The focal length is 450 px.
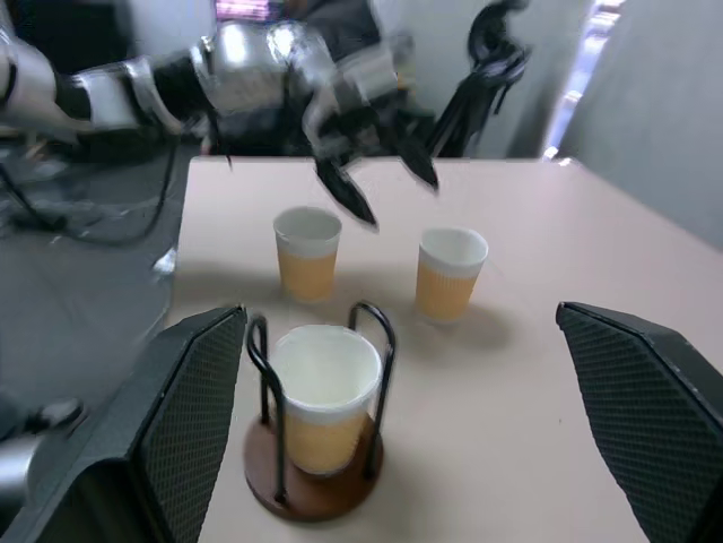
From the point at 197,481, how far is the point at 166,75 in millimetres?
418

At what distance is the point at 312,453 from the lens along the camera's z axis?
0.966 feet

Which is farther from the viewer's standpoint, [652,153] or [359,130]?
[652,153]

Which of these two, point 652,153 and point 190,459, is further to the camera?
point 652,153

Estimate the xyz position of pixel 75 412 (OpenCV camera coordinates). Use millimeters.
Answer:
(-654, 329, 1029)

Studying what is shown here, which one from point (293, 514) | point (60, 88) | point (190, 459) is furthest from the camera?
point (60, 88)

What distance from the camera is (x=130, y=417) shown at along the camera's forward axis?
0.061 meters

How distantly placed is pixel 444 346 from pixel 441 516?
166mm

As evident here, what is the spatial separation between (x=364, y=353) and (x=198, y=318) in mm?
217

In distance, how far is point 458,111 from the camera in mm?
1054

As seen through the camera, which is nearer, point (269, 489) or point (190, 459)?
point (190, 459)

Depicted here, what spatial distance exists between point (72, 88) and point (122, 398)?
42.8 cm

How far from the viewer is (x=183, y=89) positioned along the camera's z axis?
0.404 meters

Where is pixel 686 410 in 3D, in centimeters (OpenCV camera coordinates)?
(4.9, 2.0, 6.5)

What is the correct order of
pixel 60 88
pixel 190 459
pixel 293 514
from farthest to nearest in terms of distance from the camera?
pixel 60 88 → pixel 293 514 → pixel 190 459

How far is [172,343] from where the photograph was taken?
7.6 centimetres

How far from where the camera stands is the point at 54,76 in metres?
0.380

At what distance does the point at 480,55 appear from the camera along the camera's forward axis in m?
1.027

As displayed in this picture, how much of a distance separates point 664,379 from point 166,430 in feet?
0.250

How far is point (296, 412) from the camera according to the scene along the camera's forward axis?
0.870 feet

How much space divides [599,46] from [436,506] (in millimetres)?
1177

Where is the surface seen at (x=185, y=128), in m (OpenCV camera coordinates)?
(-0.165, -0.139, 0.431)

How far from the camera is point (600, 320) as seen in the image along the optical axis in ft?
0.289
